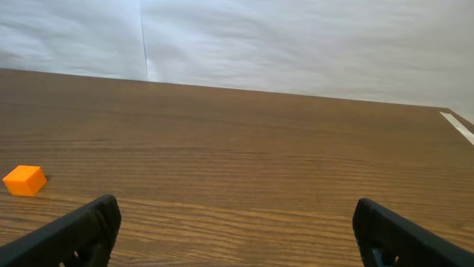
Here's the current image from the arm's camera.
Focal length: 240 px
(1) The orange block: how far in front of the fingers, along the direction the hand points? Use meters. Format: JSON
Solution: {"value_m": 0.149}
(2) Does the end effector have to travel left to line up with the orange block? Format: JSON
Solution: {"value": true}
